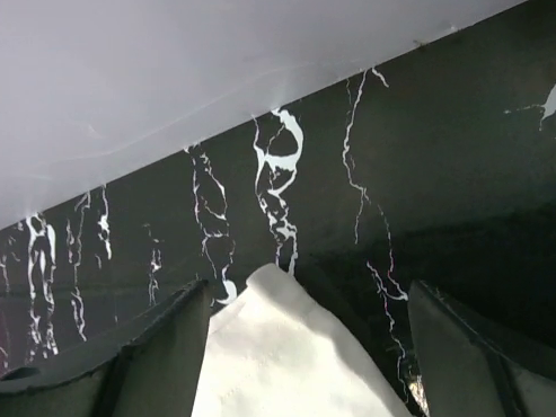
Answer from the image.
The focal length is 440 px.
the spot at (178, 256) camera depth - 8.8 inches.
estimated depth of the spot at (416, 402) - 5.7 inches.
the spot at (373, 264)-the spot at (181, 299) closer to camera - The spot at (181, 299).
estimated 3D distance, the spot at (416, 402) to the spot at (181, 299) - 3.4 inches.
